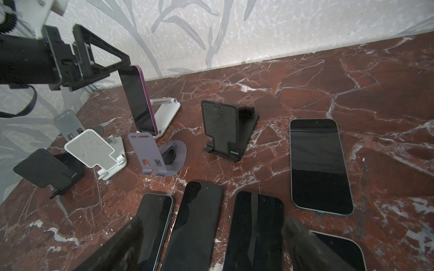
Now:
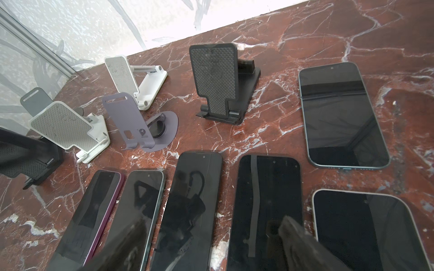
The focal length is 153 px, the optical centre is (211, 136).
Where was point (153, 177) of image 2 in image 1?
[164, 200]
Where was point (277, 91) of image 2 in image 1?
[271, 135]
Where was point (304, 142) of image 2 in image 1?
[289, 185]
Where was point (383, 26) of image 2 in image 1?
[362, 88]
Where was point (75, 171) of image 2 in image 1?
[95, 186]
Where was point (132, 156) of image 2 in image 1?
[146, 179]
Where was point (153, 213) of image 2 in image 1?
[162, 233]
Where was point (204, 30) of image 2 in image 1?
[214, 67]
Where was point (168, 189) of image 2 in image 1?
[176, 212]
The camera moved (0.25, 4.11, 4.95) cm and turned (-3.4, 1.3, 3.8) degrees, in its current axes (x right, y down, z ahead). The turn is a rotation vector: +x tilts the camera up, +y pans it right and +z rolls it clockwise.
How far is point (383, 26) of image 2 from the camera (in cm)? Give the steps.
Match in image 1: (362, 88)
Lens distortion: small, but non-square pixels can throw off triangulation
Depth ~ 23.8 cm
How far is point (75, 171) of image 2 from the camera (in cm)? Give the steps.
Match in image 1: (95, 186)
Lens distortion: small
With the camera's turn undone = (95, 186) rotated by (3.4, -1.3, -3.8) degrees = (95, 185)
Shift in x = 95 - 75 = 20 px
Pixels from centre = 95 - 211 = -116 px
Depth = (focal length * move right - pixels from centre * move ahead) / shift = (153 * 0.25 - (-116) * 4.95) / 20 = (38.25 - (-574.2)) / 20 = 612.45 / 20 = 30.6 cm
